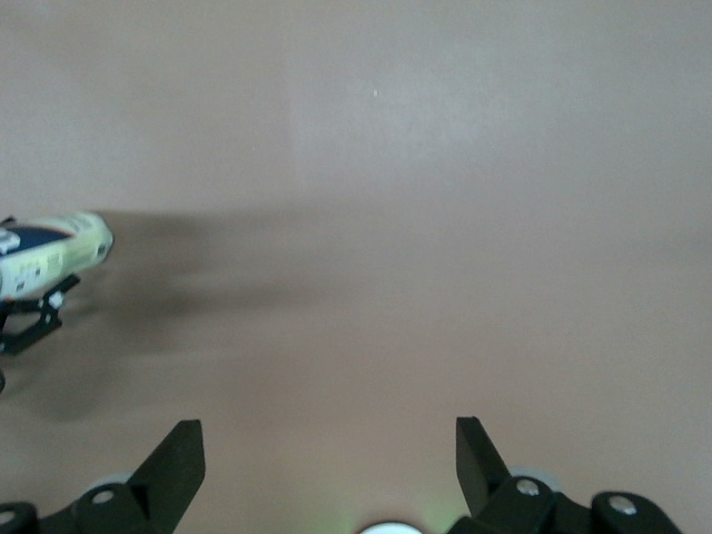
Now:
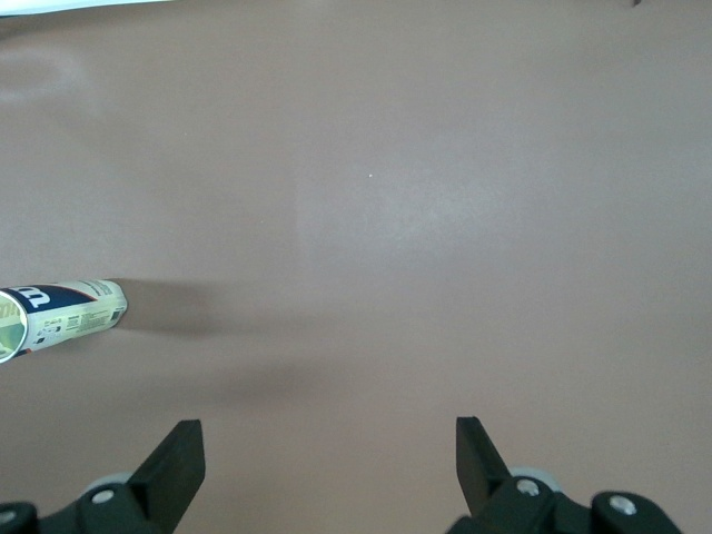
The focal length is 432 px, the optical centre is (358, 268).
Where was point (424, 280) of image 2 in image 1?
[432, 212]
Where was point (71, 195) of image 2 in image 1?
[33, 114]
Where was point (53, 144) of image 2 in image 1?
[0, 49]
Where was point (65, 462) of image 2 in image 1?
[68, 393]
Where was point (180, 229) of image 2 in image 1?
[163, 155]
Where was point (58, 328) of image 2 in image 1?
[37, 271]
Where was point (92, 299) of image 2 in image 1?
[71, 235]
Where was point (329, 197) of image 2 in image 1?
[329, 118]
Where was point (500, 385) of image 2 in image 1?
[505, 320]
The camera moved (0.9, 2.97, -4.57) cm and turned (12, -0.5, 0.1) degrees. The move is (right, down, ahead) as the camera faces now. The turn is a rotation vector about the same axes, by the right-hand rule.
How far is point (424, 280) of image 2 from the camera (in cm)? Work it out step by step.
Match in image 1: (432, 212)
Lens distortion: small
With the camera's turn undone = (432, 212) rotated by (-12, 0.5, -0.1) degrees = (435, 303)
Shift in y = 303 - 280 = 23 px
Pixels from centre = 303 - 268 = 35 px
Depth = (focal length · move down - pixels from centre · move ahead) / shift = (432 · 2.97 - 35 · (-4.57)) / 23 = (1283.04 - (-159.95)) / 23 = 1442.99 / 23 = 62.7 cm
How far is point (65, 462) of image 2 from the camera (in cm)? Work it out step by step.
Match in image 1: (68, 393)
Lens distortion: small
With the camera's turn undone = (68, 393) rotated by (-12, 0.5, -0.1) degrees = (48, 498)
Shift in y = 498 - 462 = 36 px
Pixels from centre = 498 - 268 = 230 px
Depth = (focal length · move down - pixels from centre · move ahead) / shift = (432 · 2.97 - 230 · (-4.57)) / 36 = (1283.04 - (-1051.1)) / 36 = 2334.14 / 36 = 64.8 cm
